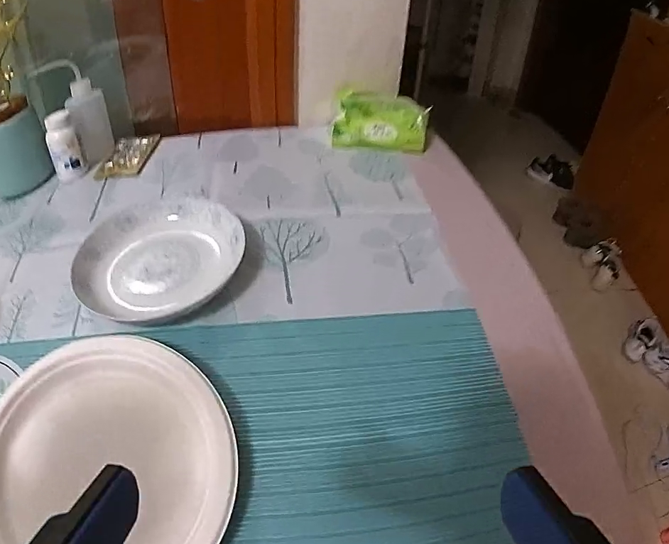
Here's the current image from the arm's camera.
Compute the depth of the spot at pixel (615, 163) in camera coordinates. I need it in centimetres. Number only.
160.7
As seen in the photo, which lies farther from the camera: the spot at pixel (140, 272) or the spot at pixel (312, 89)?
spot at pixel (312, 89)
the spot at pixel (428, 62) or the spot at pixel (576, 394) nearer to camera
spot at pixel (576, 394)
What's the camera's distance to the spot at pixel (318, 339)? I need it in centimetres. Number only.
35.9
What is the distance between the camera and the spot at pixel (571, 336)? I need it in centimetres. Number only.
132.4
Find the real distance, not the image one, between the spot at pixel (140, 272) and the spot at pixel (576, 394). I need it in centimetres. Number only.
42.8
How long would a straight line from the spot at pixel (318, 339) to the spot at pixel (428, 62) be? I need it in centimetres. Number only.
286.2
